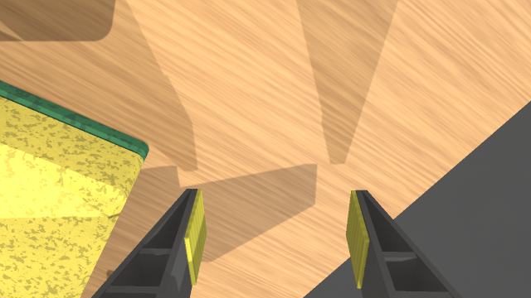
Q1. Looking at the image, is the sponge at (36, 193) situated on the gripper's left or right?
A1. left

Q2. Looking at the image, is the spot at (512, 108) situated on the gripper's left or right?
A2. right

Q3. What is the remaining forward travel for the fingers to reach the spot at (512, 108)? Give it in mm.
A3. 20

